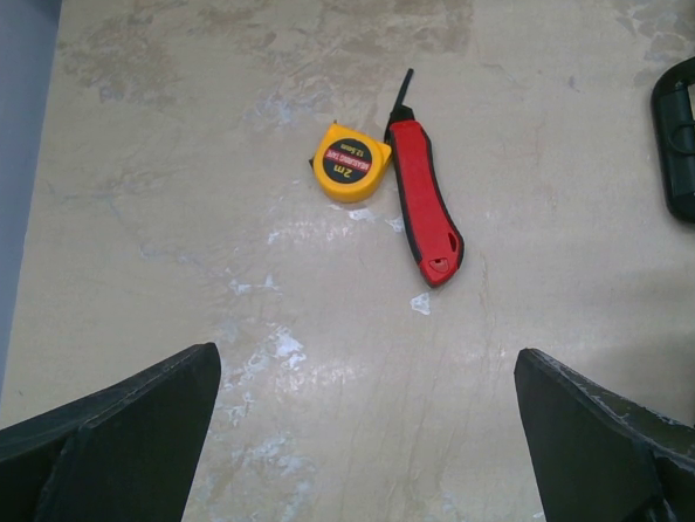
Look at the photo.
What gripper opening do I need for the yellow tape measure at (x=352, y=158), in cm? 5.8
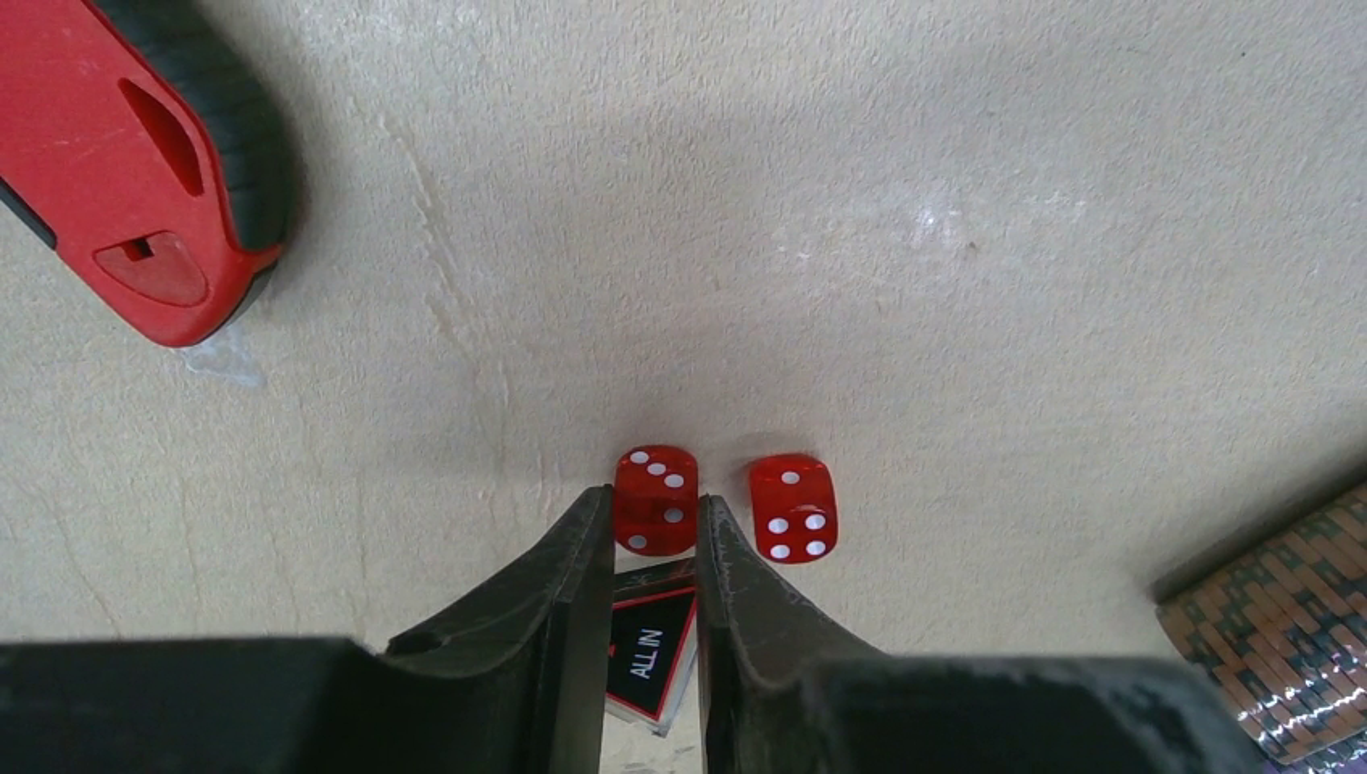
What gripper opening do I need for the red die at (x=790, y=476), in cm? 1.8
